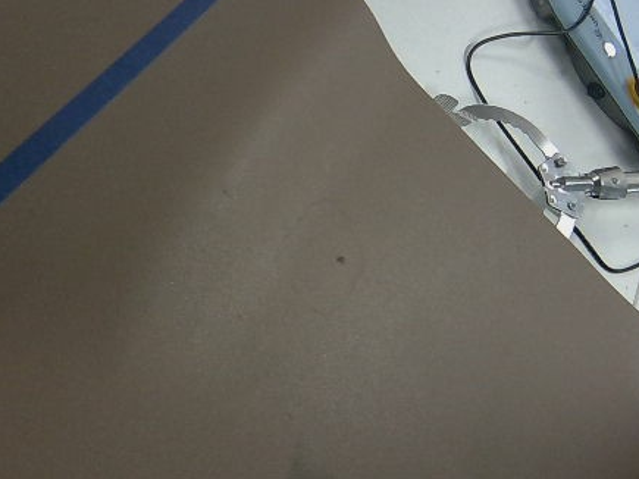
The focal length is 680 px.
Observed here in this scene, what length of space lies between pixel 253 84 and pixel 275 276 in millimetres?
88

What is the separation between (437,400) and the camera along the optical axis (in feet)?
1.012

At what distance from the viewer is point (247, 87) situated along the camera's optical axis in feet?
0.977

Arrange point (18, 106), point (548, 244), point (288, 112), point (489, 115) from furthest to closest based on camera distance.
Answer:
point (489, 115)
point (548, 244)
point (288, 112)
point (18, 106)

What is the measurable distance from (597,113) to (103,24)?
52.3 cm

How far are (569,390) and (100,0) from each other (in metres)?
0.290

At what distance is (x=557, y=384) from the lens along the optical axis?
354 millimetres

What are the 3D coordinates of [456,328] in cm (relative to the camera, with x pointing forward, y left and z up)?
(32.7, -6.4, -4.1)

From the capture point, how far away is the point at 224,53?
0.970 ft

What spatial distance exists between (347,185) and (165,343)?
0.379 ft

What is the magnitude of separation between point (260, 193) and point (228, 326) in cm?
5.9

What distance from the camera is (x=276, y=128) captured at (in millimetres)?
301

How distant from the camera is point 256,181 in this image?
11.29 inches

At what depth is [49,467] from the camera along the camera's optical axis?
0.213m

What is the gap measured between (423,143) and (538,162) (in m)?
0.243

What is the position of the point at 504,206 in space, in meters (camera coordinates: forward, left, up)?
(0.372, -0.099, 0.018)

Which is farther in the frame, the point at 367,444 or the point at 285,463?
the point at 367,444

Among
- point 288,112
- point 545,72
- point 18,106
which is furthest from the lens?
point 545,72

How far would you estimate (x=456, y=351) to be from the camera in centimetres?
32.3

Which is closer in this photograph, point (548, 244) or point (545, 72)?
point (548, 244)

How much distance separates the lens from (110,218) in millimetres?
246

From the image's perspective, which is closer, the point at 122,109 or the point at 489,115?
the point at 122,109

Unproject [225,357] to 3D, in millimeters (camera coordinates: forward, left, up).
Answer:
(257, 35, -44)
